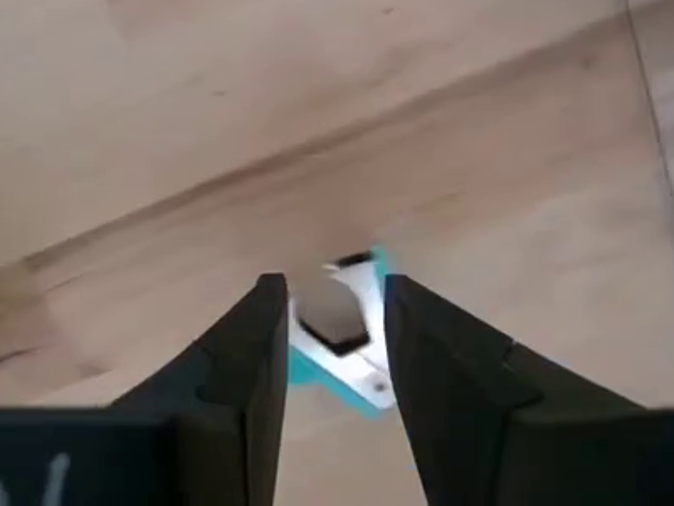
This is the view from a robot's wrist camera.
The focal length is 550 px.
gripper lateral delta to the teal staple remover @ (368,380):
1.5 cm right
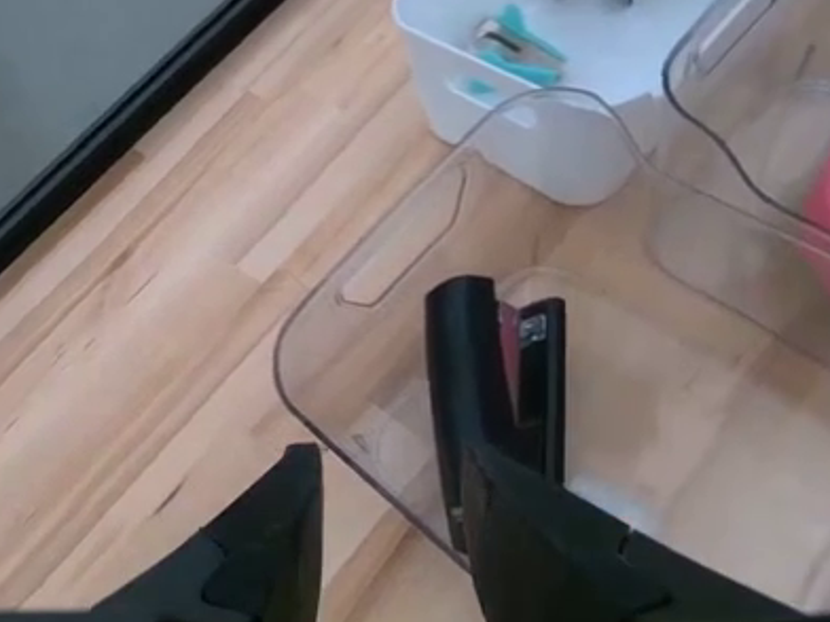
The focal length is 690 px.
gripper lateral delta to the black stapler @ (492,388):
5.5 cm right
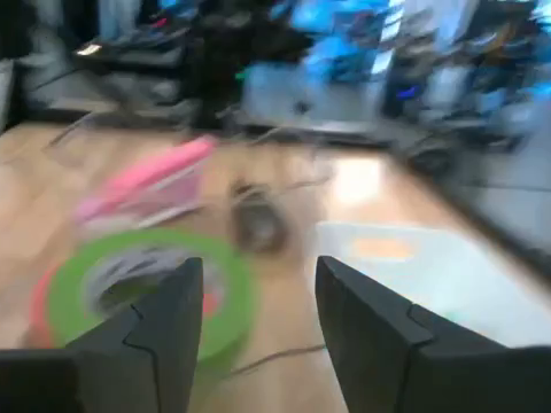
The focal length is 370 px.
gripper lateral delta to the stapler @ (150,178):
9.2 cm left
